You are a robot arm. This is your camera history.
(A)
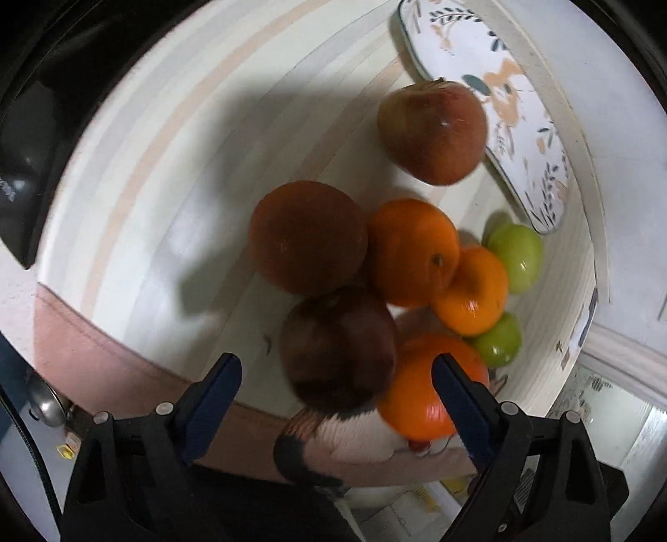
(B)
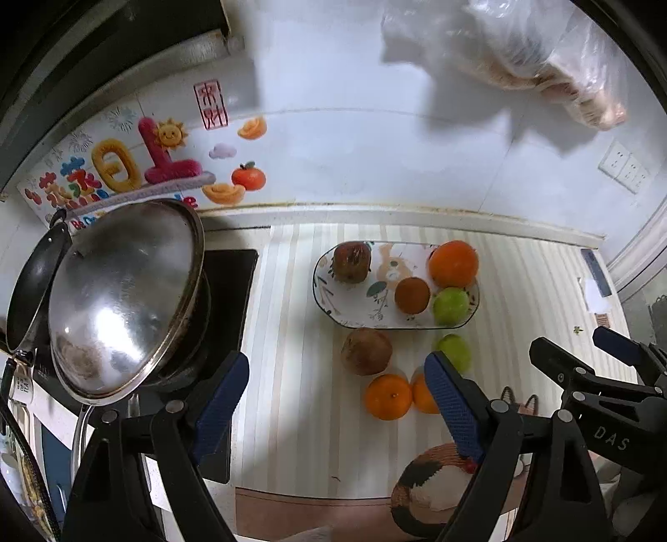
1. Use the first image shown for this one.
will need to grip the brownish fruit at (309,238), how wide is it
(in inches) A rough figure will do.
around 2 inches
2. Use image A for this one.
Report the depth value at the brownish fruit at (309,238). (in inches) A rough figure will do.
around 4 inches
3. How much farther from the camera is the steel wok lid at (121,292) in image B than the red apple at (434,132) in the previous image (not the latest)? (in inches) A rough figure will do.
5 inches
